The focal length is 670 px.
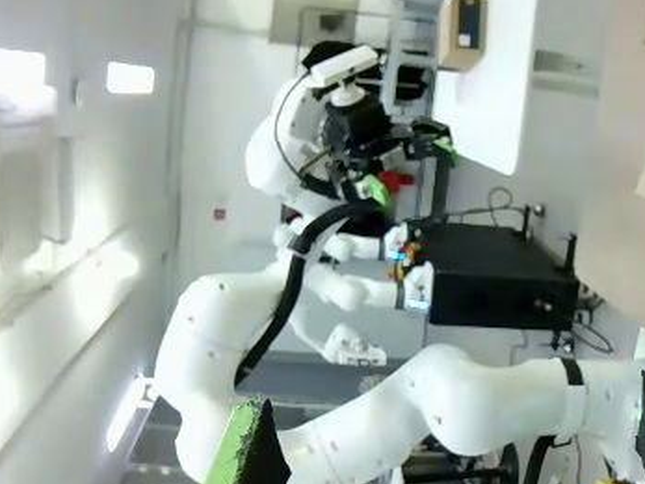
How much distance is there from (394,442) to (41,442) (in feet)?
8.84

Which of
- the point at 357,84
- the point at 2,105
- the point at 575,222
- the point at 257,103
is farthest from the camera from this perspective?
the point at 257,103

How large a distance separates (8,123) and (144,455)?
2467 mm

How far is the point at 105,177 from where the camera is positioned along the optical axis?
372.5 cm

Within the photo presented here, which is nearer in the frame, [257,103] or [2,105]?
[2,105]

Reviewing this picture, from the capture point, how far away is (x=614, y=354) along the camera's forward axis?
2392 millimetres

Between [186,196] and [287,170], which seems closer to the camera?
[287,170]

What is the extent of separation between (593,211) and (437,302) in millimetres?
1630

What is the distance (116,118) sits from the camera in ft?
12.51

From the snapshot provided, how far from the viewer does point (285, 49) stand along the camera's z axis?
16.687 ft

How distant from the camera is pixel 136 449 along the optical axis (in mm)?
4197

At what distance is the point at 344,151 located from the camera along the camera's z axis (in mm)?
799

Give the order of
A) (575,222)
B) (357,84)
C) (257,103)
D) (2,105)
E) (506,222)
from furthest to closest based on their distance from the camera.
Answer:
(257,103)
(506,222)
(575,222)
(2,105)
(357,84)

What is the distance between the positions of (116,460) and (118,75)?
2323mm

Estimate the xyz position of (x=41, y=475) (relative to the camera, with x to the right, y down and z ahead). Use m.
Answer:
(-1.385, 1.102, 2.976)

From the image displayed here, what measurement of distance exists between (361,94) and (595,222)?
1.346 feet

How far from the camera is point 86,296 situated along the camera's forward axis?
353.9 cm

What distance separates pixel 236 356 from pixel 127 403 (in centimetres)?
382.8

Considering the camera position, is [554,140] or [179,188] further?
[179,188]

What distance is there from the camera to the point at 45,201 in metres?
2.91

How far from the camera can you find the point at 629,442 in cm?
84.3

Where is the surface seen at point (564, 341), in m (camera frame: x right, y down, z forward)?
(1.049, 0.441, 2.825)

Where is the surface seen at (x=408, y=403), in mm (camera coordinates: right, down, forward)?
(108, 210, 865)
